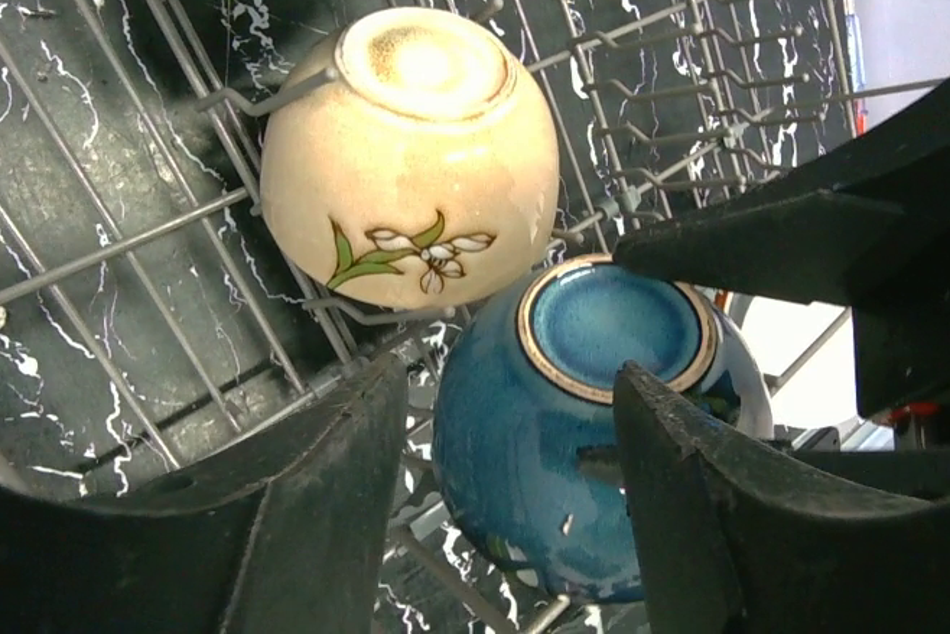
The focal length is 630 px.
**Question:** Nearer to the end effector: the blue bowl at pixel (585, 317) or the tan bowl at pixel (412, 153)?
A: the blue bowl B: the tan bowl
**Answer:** A

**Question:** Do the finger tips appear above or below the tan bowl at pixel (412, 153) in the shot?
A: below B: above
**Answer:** A

